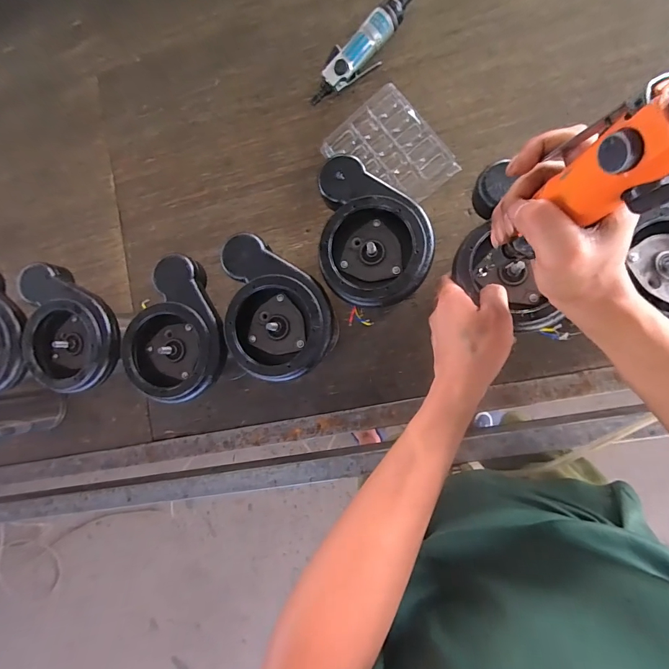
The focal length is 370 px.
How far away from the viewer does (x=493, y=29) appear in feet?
1.76

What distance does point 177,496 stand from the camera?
1.952 ft

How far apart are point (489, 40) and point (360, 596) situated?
2.316ft

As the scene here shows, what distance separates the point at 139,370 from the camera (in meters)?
0.44

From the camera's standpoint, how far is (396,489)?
0.28 meters

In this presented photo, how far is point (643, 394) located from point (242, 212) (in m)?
0.54

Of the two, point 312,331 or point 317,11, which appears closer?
point 312,331

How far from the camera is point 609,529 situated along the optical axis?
0.32m

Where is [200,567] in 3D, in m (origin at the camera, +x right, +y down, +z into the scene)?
(-0.580, 1.005, 1.584)

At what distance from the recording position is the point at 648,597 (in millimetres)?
237

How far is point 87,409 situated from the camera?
0.62 m

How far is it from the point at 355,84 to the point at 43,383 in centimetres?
61.2

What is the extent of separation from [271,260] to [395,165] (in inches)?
10.79

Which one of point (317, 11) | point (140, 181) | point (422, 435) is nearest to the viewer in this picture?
point (422, 435)

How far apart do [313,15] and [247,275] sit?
473 millimetres

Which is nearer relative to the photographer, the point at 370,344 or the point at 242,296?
the point at 242,296

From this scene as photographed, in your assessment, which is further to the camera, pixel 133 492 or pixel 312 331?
pixel 133 492

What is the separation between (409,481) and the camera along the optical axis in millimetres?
283

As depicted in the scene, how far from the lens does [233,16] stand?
0.61 meters

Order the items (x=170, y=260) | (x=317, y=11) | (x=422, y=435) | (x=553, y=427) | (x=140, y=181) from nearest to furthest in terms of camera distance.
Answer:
(x=422, y=435)
(x=170, y=260)
(x=553, y=427)
(x=317, y=11)
(x=140, y=181)

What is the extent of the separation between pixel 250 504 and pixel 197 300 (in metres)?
1.23

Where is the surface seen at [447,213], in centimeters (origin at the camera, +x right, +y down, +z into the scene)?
(17.0, -18.1, 55.1)

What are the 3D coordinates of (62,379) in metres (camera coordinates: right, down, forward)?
(-0.339, 0.056, 0.458)
